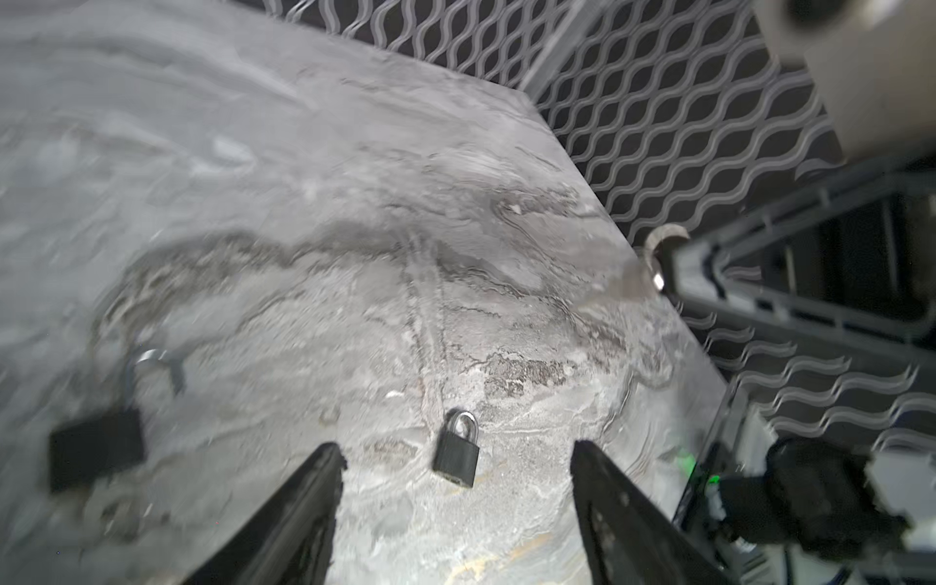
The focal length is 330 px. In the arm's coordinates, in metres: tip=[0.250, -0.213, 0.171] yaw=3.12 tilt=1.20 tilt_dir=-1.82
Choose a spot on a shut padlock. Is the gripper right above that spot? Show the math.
Shut padlock: at (456, 458)
Spot straight below the gripper: (326, 513)
Gap right in the image: about 0.085 m
Gap up in the image: about 0.033 m
Image right, in the arm's axes = (cos(yaw), sin(yaw)) = (cos(3.12), sin(3.12)) = (-1.000, 0.022)
Image up, in the arm's axes = (-sin(yaw), cos(yaw)) = (-0.022, -1.000)
Move = gap right * image right + gap up * image up = 0.085 * (-1.000, 0.022) + 0.033 * (-0.022, -1.000) = (-0.086, -0.031) m
Target = tip + move = (0.250, -0.213) + (-0.086, -0.031) = (0.164, -0.244) m
Distance to move = sqrt((-0.086)^2 + (-0.031)^2) = 0.091 m
Lined up (within 0.02 m)? 0.091 >= 0.02, so no
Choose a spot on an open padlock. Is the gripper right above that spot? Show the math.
Open padlock: at (95, 446)
Spot straight below the gripper: (326, 513)
Gap right in the image: about -0.117 m
Gap up in the image: about 0.020 m
Image right, in the arm's axes = (cos(yaw), sin(yaw)) = (cos(3.12), sin(3.12)) = (-1.000, 0.022)
Image up, in the arm's axes = (-sin(yaw), cos(yaw)) = (-0.022, -1.000)
Move = gap right * image right + gap up * image up = -0.117 * (-1.000, 0.022) + 0.020 * (-0.022, -1.000) = (0.117, -0.023) m
Target = tip + move = (0.250, -0.213) + (0.117, -0.023) = (0.367, -0.236) m
Distance to move = sqrt(0.117^2 + (-0.023)^2) = 0.119 m
Lined up (within 0.02 m)? 0.119 >= 0.02, so no
